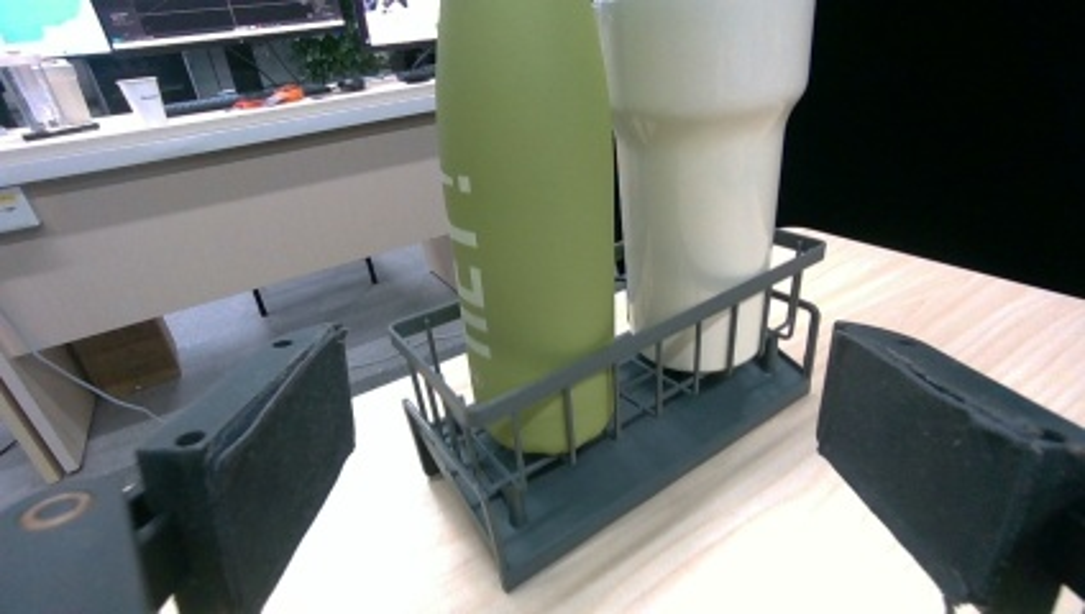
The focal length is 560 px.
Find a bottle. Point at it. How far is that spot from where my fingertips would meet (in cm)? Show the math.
Where the fingertips would meet: pixel (589, 344), depth ≈ 11.4 cm
Bottle: pixel (520, 78), depth ≈ 18.4 cm
Ahead = object depth - fingertip depth = 18.4 - 11.4 = 7.0 cm
Right of the fingertips ≈ -1.7 cm
Down from the fingertips ≈ -8.4 cm
Distance = √(ahead² + right² + down²) = √(7.0² + (-1.7)² + (-8.4)²) = 11.1 cm
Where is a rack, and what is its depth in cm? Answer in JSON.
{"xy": [541, 500], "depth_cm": 27.5}
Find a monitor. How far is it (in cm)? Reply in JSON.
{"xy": [49, 29], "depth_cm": 318.6}
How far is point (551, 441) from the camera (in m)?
0.253
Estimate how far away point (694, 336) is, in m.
0.296
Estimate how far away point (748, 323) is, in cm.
30.2
